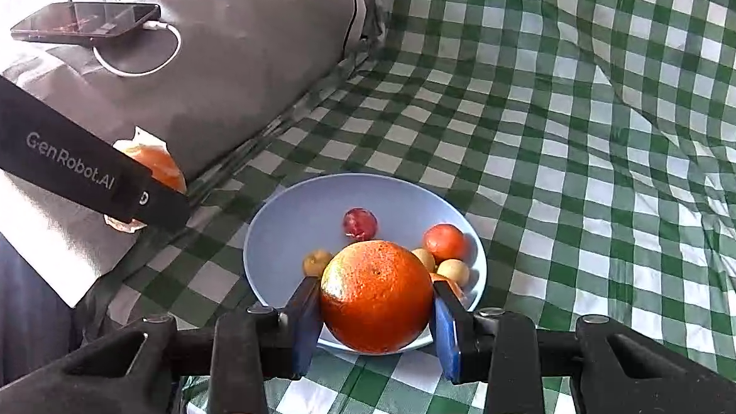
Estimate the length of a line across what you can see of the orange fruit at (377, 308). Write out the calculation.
Actual size ≈ 3.3 cm
Edges: (377, 240), (377, 353)
Size in the image = 353 − 240 = 113 px
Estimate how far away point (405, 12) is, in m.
0.714
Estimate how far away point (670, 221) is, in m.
0.460
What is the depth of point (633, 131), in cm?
57.5
